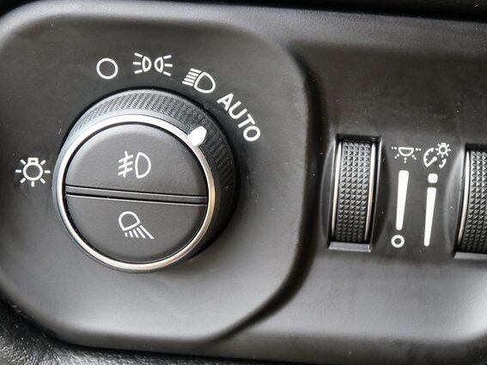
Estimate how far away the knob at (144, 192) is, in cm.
23.5
